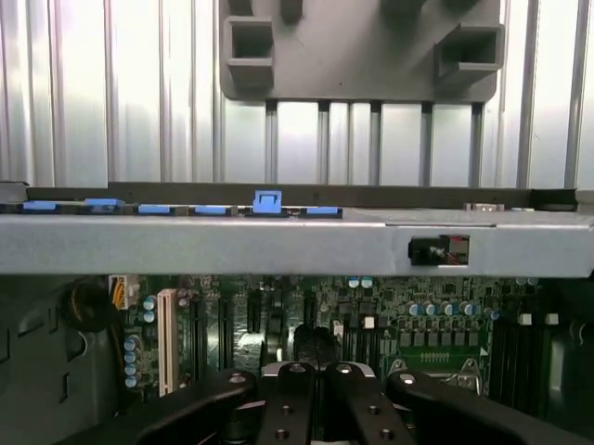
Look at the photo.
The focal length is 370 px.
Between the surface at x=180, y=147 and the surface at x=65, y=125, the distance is 8.7 cm.
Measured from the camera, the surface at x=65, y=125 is 27.1 cm away.
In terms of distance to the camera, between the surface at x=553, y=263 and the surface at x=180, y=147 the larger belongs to the surface at x=180, y=147.
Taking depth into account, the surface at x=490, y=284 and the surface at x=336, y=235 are 21.2 cm apart.
